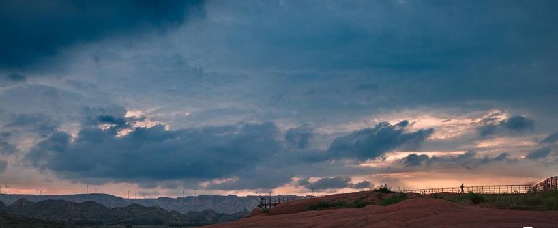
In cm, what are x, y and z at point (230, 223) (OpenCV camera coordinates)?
(-190, 428, 1936)

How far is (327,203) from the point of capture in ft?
129

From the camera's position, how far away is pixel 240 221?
19.4 meters

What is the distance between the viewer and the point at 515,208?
1956 centimetres

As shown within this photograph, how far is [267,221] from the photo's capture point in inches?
686

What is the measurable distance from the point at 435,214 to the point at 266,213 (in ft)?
89.8

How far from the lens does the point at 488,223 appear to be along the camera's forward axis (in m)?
11.6

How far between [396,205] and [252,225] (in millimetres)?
4920

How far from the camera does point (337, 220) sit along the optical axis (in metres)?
15.1

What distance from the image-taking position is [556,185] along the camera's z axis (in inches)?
1142

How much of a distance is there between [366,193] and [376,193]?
249cm

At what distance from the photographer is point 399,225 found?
12.5 meters

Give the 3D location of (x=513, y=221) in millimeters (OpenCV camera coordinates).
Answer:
(5459, 2517, 11545)

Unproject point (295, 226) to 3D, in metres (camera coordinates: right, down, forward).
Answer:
(0.52, 3.50, 15.38)

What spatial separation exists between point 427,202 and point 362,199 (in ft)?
82.4

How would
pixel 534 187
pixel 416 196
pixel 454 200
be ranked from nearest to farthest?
pixel 454 200
pixel 534 187
pixel 416 196

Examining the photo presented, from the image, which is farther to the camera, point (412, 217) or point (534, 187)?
point (534, 187)

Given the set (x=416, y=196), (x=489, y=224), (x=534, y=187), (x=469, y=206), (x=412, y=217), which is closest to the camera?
(x=489, y=224)

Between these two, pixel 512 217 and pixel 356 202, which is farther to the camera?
pixel 356 202

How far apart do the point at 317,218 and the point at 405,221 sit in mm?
4770

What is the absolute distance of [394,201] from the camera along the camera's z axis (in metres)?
30.7

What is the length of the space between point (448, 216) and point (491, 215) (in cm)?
104

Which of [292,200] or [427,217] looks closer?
[427,217]
